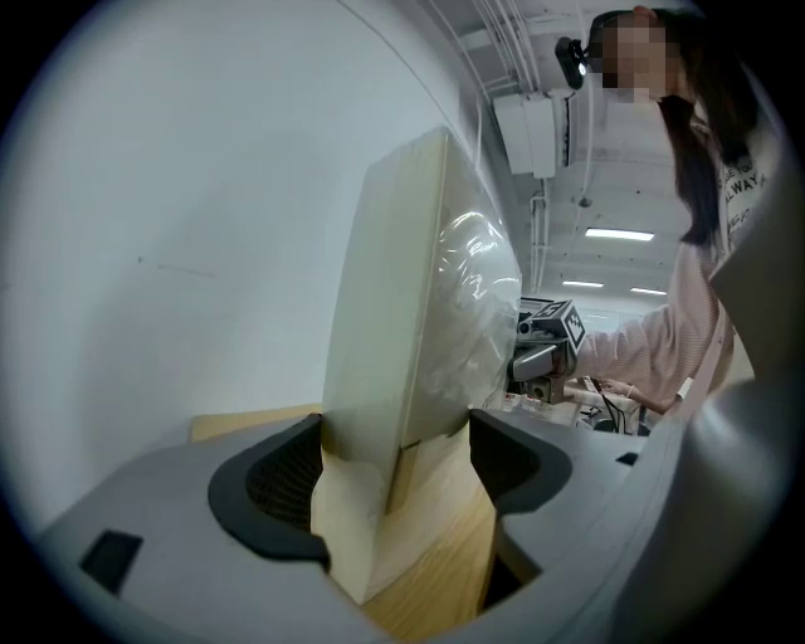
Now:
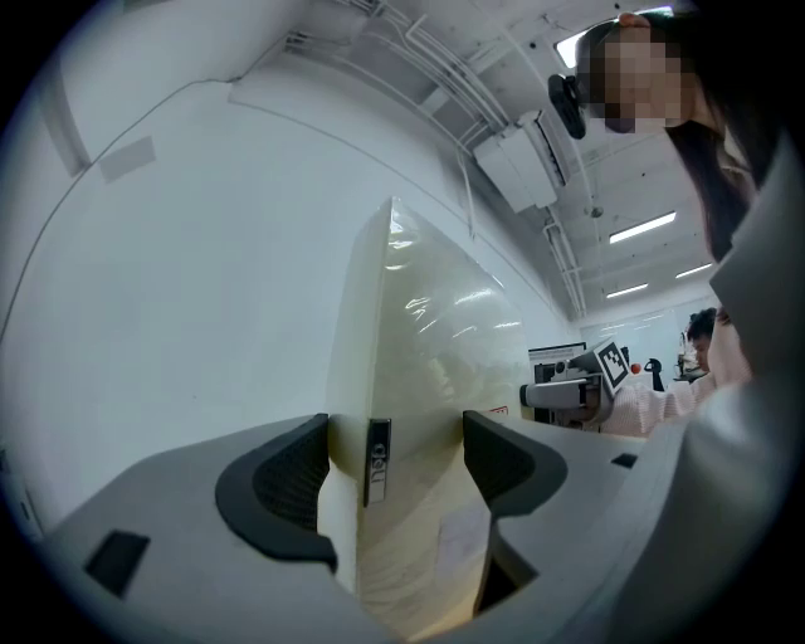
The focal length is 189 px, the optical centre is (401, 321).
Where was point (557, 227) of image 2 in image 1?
[544, 201]
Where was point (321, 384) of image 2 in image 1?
[314, 266]
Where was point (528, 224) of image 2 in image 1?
[516, 190]
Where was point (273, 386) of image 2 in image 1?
[255, 256]
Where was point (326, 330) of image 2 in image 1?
[330, 204]
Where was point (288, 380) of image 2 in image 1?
[276, 252]
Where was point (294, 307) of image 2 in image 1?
[299, 166]
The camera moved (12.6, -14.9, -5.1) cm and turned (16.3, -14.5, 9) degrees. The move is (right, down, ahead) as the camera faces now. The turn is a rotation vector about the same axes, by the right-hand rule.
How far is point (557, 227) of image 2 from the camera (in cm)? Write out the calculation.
Match in image 1: (544, 201)
Lens distortion: too large to triangulate
Depth ~ 178.0 cm
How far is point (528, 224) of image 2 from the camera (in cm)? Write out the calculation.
Match in image 1: (516, 190)
Lens distortion: too large to triangulate
Depth ~ 233.9 cm
